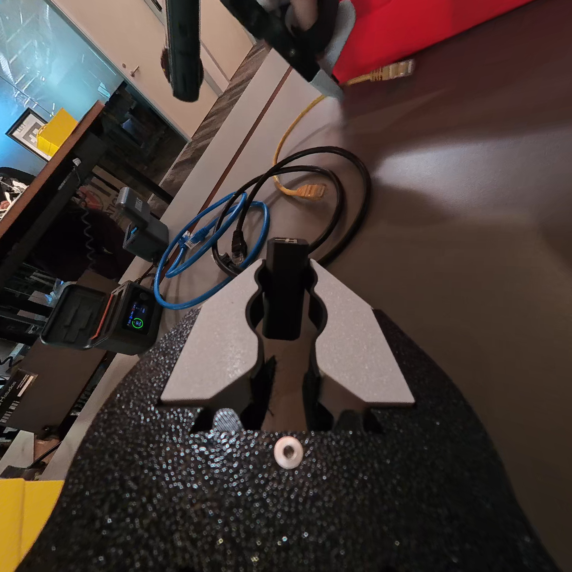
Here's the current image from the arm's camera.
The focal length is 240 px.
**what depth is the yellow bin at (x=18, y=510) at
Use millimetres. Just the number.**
127

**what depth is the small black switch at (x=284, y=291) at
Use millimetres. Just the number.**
121

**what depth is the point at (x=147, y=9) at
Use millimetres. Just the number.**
2982

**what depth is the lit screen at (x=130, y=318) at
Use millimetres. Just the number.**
269

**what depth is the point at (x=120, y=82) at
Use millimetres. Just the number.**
2968

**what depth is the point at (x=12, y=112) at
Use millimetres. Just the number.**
2405

